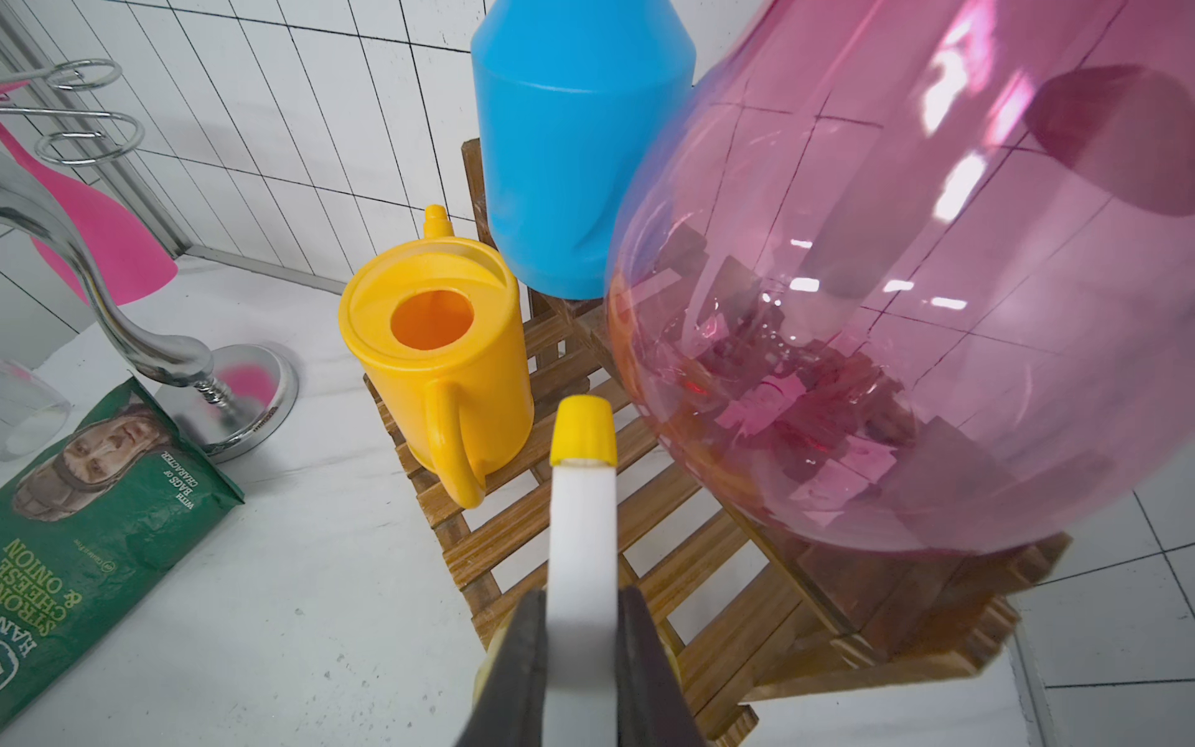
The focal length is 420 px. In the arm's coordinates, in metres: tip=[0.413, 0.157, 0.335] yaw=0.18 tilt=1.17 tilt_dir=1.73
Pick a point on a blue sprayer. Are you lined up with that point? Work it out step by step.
Blue sprayer: at (568, 162)
Where the gripper would land if it went straight down: (582, 612)
Error right in the picture ≈ -0.008 m
Error up in the picture ≈ 0.141 m
Picture right, in the arm's axes = (cos(yaw), sin(yaw)) = (cos(0.18), sin(0.18)) = (0.984, 0.179)
Picture up, in the arm's axes = (-sin(yaw), cos(yaw)) = (-0.179, 0.984)
Move = error right × picture right + error up × picture up = -0.008 × (0.984, 0.179) + 0.141 × (-0.179, 0.984) = (-0.033, 0.137) m
New position = tip + move = (0.413, 0.157) + (-0.033, 0.137) = (0.380, 0.294) m
Length of the move = √((-0.033)² + 0.137²) = 0.141 m
Lined up (within 0.02 m)? 0.141 ≥ 0.02, so no
